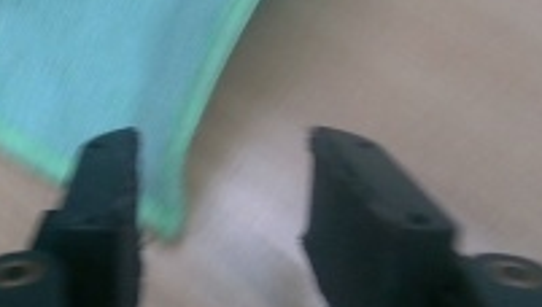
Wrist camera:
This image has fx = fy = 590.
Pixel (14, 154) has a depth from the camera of 5.8 in.
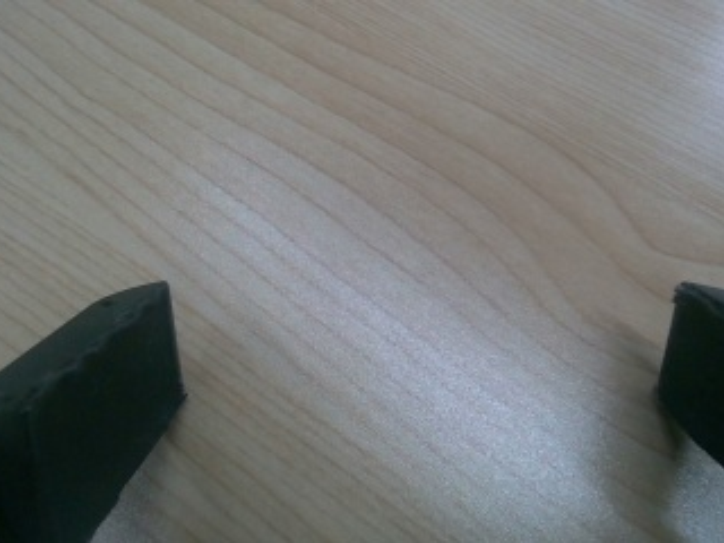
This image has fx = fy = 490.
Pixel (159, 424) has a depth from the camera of 3.1 in.
